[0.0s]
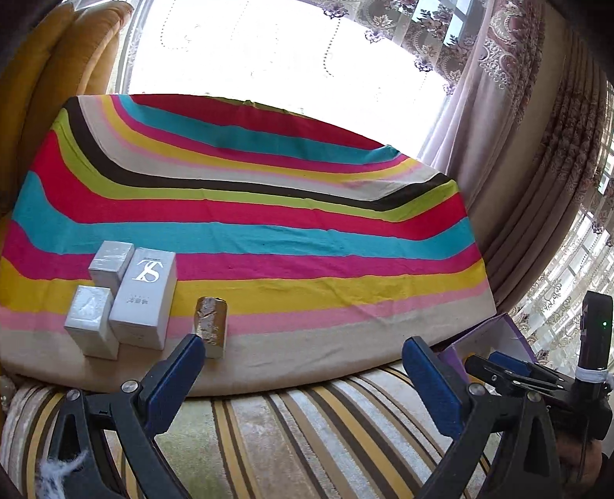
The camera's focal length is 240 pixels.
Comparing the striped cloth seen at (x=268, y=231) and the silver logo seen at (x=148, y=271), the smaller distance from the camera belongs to the silver logo.
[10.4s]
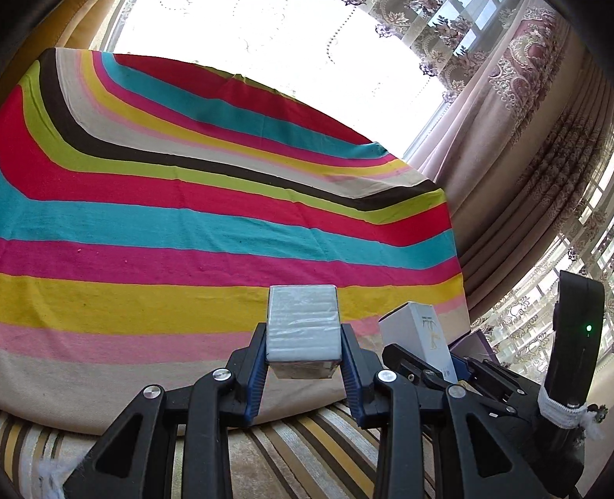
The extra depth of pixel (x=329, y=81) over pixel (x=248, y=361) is 45.5 centimeters.
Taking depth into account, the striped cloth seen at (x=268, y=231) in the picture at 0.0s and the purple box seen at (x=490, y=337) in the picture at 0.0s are 54.6 centimeters apart.
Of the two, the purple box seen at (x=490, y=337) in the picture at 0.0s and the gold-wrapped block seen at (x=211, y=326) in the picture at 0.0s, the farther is the purple box.
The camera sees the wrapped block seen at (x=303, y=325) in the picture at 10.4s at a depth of 10.5 centimeters.
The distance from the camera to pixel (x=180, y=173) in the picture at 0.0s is 40.4 centimeters.
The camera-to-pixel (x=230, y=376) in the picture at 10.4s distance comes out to 7.4 centimeters.
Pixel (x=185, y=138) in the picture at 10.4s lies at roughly 38.2 centimeters from the camera.
